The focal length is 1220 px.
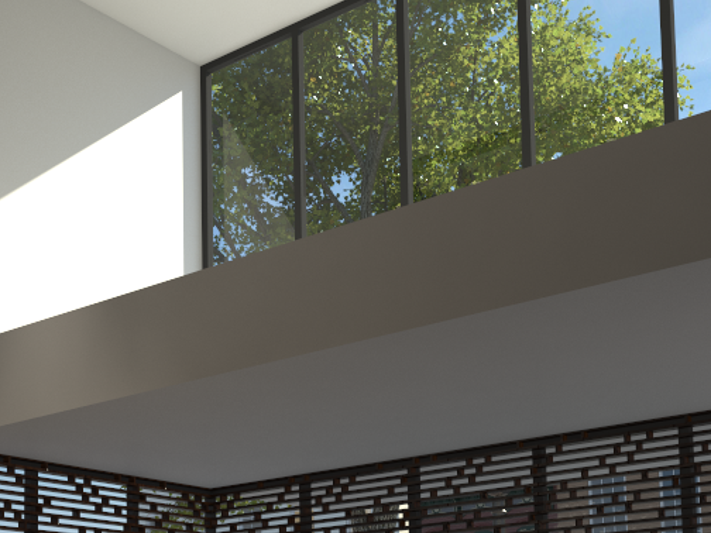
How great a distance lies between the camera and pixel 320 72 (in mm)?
8782

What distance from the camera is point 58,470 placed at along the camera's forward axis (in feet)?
24.3

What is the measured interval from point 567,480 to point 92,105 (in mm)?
4067

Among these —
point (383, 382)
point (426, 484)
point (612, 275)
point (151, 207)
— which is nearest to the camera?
point (612, 275)

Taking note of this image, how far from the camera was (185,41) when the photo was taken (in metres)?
9.19

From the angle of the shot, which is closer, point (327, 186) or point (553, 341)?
point (553, 341)

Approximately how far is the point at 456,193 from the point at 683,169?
0.90 metres

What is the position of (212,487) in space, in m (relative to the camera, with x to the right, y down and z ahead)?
(-0.99, 1.49, 8.33)

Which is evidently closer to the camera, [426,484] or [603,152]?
[603,152]

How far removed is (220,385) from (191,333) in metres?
0.27

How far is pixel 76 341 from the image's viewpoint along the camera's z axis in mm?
6085

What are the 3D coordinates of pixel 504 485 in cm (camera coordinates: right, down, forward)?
(88, 126, 707)

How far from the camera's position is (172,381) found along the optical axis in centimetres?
560

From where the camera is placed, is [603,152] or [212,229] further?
[212,229]

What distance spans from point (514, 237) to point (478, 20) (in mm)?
3637

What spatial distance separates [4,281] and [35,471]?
3.84 ft

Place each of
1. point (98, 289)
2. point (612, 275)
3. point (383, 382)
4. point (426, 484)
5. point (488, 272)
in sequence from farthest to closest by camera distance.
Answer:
point (98, 289)
point (426, 484)
point (383, 382)
point (488, 272)
point (612, 275)

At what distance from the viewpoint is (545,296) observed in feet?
14.9

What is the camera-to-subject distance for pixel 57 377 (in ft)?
20.1

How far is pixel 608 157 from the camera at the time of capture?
453 cm

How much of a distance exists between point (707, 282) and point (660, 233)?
277 millimetres

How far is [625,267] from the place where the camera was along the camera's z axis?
4371mm

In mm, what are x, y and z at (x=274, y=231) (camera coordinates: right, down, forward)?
(-560, -223, 8690)
